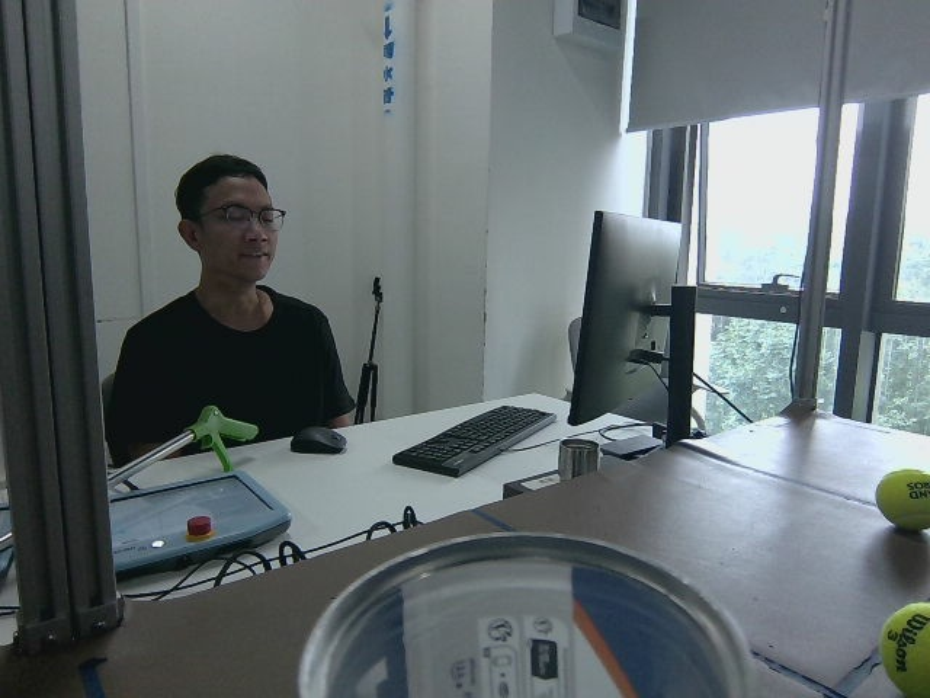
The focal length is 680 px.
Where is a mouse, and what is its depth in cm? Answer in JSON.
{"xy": [314, 439], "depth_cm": 128.1}
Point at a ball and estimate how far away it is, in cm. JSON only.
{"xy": [903, 493], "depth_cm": 72.4}
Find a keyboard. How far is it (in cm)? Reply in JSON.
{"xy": [475, 439], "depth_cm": 131.5}
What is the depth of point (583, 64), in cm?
258.6
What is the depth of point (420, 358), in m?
2.702
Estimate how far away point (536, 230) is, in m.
2.539
